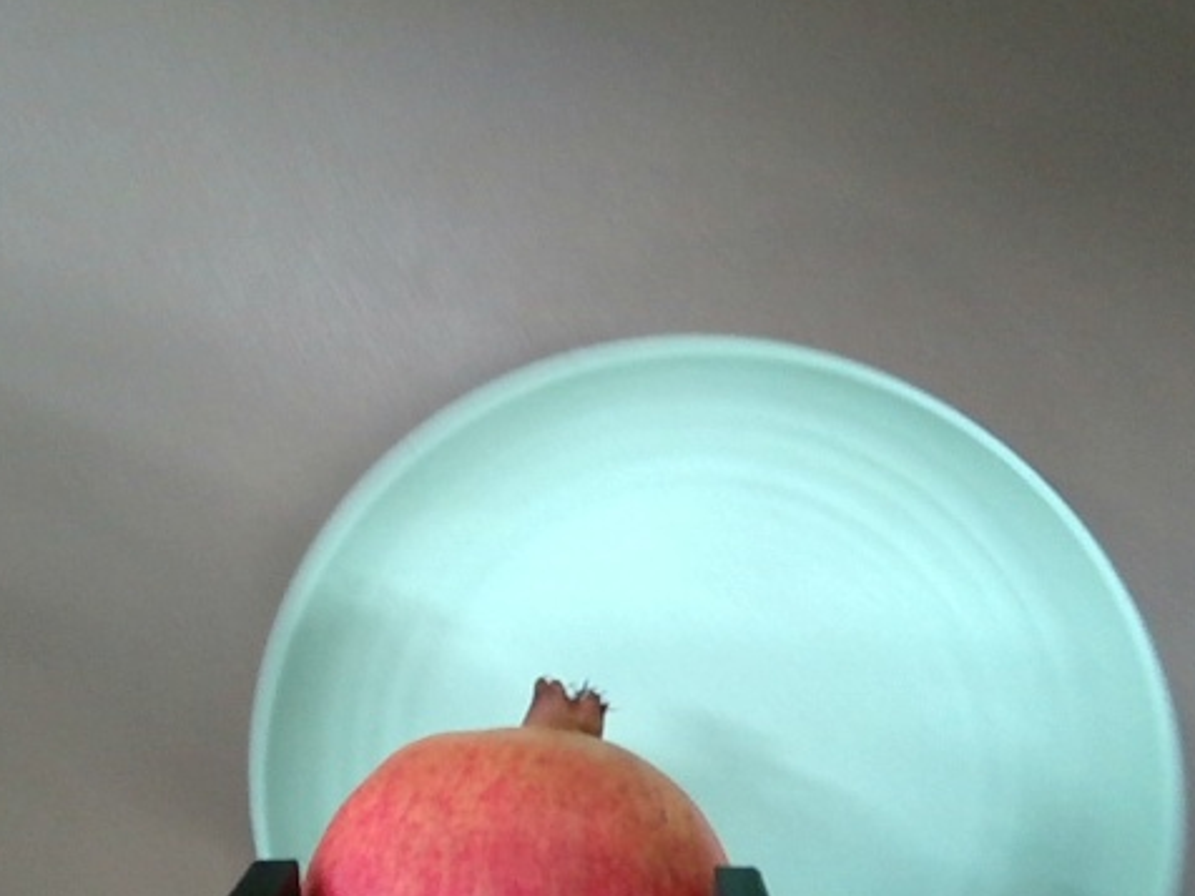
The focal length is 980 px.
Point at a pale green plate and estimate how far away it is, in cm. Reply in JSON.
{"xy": [839, 613], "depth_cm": 25.5}
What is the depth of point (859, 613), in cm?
25.5
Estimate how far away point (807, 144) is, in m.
0.257
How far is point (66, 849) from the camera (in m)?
0.288
